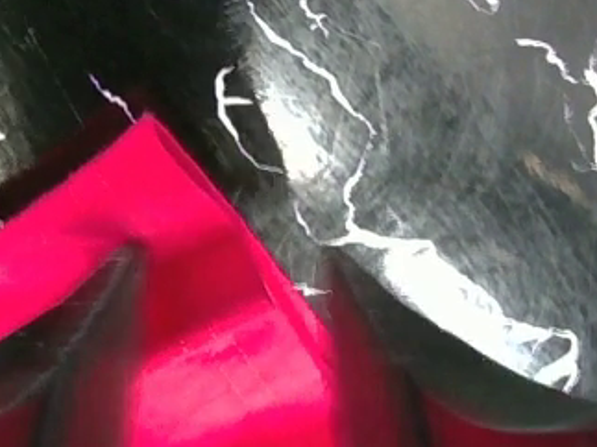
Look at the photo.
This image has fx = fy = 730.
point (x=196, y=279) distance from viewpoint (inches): 6.5
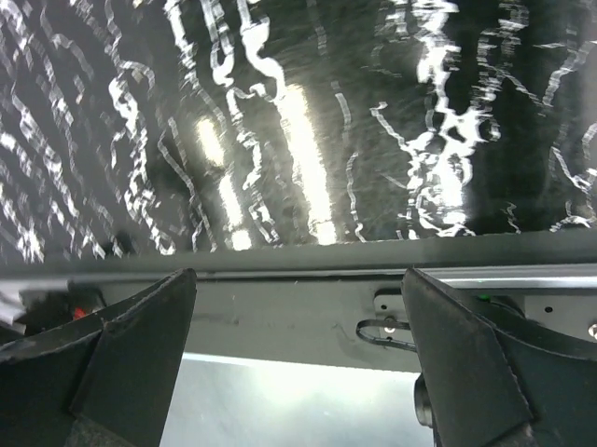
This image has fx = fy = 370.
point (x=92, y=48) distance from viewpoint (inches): 14.4
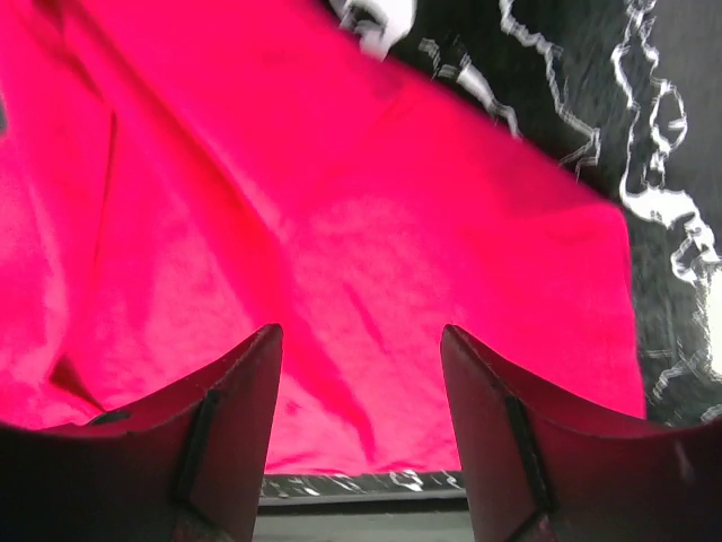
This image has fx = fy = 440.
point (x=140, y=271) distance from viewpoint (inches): 10.1
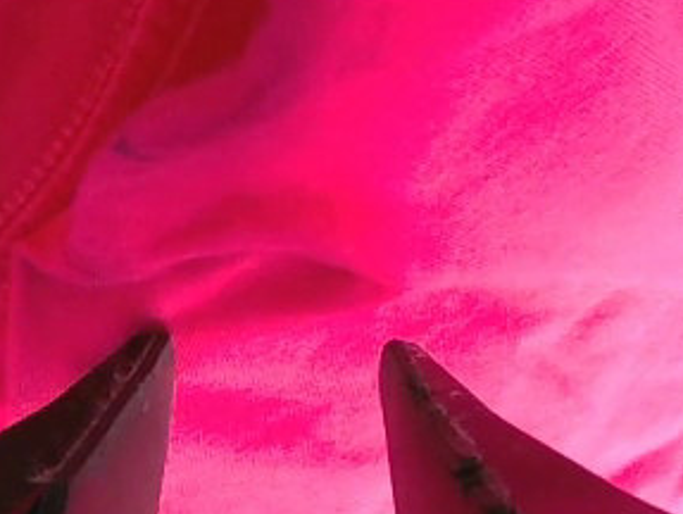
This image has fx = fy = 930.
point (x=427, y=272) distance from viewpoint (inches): 6.0
